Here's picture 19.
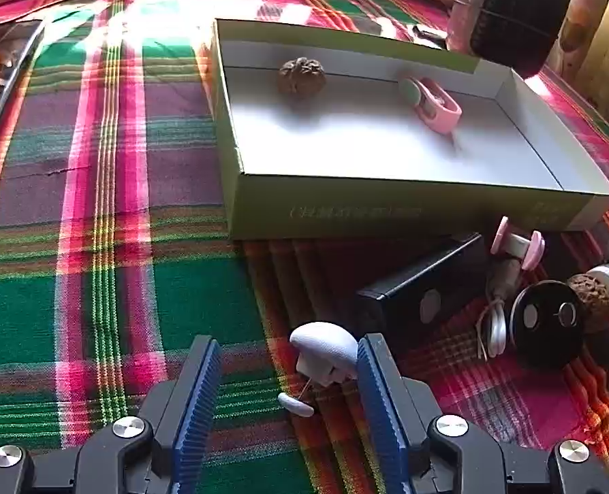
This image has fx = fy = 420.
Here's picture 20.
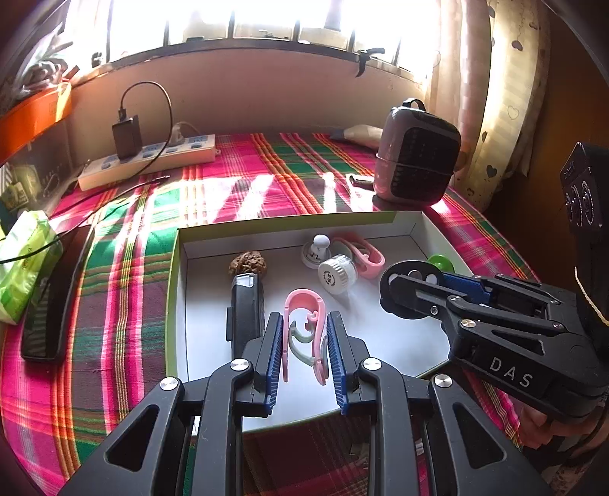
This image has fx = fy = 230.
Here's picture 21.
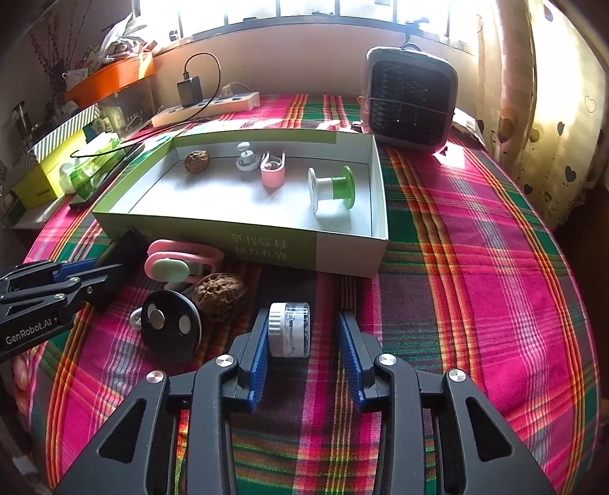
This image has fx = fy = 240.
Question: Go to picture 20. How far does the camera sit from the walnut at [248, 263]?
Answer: Approx. 16.5 cm

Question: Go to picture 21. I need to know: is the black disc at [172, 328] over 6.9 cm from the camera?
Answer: Yes

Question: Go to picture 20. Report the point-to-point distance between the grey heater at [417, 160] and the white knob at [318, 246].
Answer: Approx. 18.6 cm

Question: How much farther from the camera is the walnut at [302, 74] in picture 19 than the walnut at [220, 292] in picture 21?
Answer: 11.6 cm

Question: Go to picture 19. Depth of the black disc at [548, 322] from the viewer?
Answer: Approx. 16.0 cm

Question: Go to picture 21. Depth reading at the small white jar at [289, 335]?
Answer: Approx. 9.9 cm

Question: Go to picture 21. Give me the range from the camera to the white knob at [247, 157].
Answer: Approx. 21.8 cm

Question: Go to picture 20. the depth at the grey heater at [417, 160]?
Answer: Approx. 25.0 cm

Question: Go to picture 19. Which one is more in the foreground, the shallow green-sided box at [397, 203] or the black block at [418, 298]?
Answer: The black block

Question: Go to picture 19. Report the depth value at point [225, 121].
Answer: Approx. 16.7 cm

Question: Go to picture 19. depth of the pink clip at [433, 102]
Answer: Approx. 25.3 cm

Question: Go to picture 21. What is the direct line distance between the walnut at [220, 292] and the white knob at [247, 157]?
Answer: Approx. 15.4 cm

